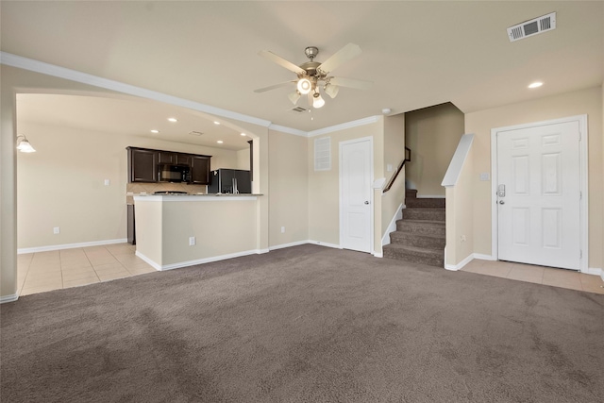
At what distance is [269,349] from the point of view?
1.80 meters

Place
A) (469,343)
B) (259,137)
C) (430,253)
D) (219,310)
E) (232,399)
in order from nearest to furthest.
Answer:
1. (232,399)
2. (469,343)
3. (219,310)
4. (430,253)
5. (259,137)

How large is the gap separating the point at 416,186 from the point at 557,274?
294 cm

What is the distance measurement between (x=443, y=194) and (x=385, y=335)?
4530 millimetres

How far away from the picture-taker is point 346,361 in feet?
5.50

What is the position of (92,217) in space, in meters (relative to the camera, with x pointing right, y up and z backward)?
(-4.69, -0.36, -5.76)

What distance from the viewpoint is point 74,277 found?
344cm

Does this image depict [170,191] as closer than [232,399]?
No

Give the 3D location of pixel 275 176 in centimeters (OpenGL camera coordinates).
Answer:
(-54, 52, -520)

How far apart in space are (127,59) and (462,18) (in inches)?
125

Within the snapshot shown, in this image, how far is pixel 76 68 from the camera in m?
2.86

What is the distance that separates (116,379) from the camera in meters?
1.51

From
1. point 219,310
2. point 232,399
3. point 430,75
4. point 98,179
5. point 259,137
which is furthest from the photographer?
point 98,179

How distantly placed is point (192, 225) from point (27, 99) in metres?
3.10

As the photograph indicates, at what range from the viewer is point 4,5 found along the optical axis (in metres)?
1.91

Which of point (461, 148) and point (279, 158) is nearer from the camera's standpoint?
point (461, 148)

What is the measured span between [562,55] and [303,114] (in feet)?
10.7

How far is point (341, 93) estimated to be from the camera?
3615mm

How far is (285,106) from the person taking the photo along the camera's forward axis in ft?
13.4

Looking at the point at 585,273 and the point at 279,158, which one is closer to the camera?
the point at 585,273

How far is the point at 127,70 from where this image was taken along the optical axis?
9.52 feet

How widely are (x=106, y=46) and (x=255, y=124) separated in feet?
8.26

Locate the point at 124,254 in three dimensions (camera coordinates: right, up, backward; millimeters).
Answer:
(-3330, -989, -4805)
